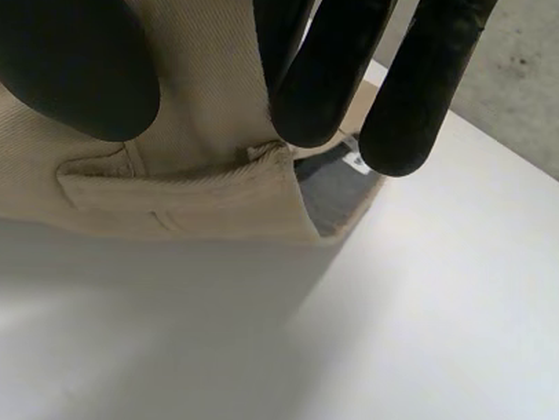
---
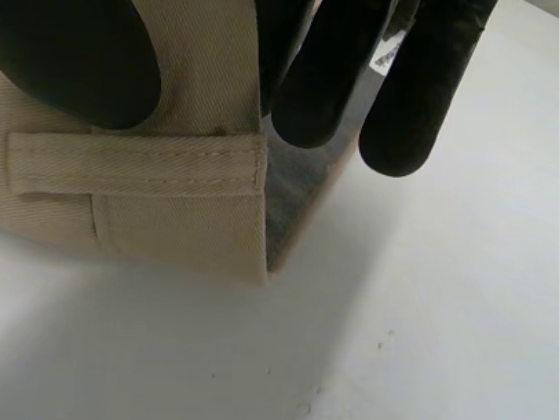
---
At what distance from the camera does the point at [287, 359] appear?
15.0 cm
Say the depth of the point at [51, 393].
12.1 cm
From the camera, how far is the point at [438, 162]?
25.8 cm
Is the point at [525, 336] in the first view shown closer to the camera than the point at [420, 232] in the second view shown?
nope
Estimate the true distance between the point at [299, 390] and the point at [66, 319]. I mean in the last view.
6.2 cm
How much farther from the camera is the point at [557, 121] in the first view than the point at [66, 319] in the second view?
41.1 cm
